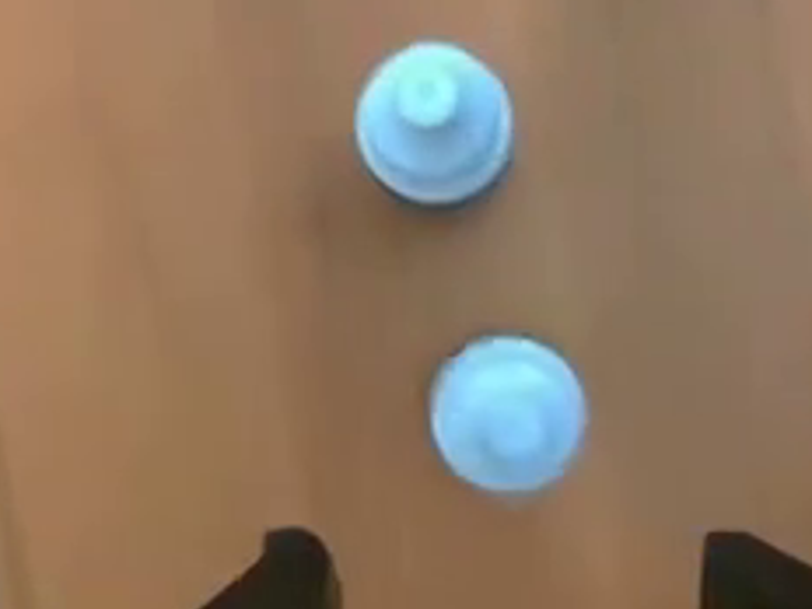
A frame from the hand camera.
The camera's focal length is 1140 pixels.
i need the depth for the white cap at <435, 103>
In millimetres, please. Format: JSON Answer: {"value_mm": 119}
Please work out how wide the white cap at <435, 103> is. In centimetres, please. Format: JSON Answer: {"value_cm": 1.7}
